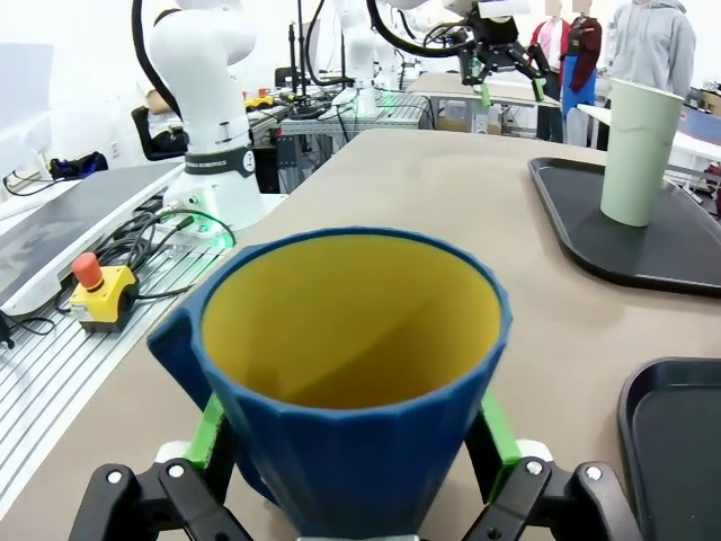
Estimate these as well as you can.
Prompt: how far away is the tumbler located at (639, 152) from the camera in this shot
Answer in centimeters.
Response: 34.9cm

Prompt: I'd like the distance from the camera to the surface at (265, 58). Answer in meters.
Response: 3.299m

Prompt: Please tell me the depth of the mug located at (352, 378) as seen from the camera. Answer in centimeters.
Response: 15.1cm

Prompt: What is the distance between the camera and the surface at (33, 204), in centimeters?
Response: 83.6cm

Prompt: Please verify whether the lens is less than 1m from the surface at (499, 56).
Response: Yes

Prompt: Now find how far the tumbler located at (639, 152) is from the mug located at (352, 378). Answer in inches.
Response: 15.7in

